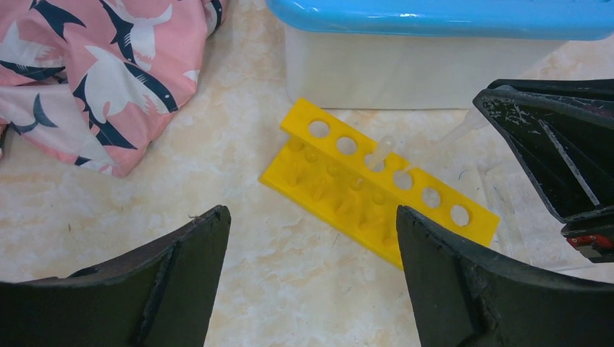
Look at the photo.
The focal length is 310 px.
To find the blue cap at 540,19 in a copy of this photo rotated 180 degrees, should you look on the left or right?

left

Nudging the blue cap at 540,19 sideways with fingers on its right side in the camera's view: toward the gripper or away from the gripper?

toward the gripper

